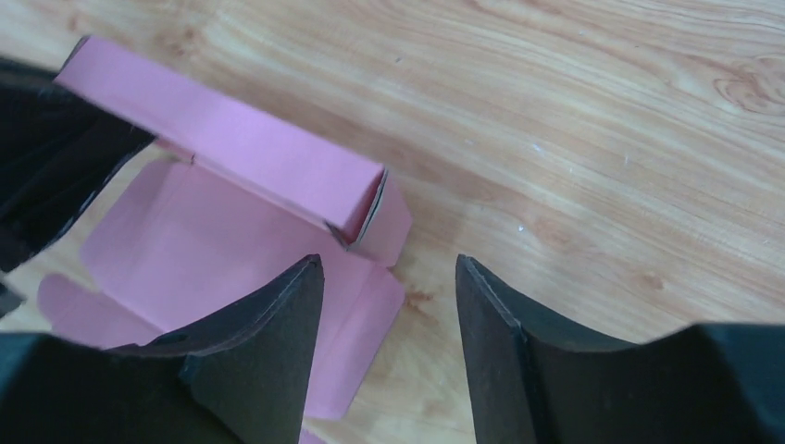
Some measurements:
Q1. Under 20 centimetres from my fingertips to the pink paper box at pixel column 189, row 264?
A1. Yes.

